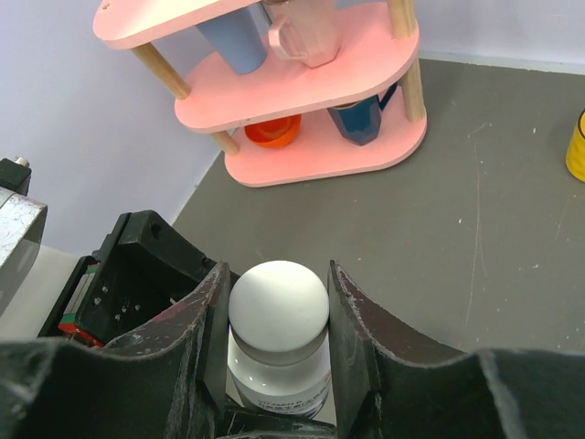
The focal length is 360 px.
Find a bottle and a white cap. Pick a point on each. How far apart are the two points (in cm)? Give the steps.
Bottle: pixel (279, 366), depth ≈ 13.3 cm
White cap: pixel (279, 301), depth ≈ 13.0 cm
Difference across the image ≈ 2.5 cm
Depth difference = 13.3 - 13.0 = 0.3 cm
Total distance = sqrt(difference across the image^2 + depth difference^2) = sqrt(2.5^2 + 0.3^2) = 2.5 cm
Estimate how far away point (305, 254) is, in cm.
61.2
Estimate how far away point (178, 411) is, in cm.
6.3
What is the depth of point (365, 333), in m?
0.08
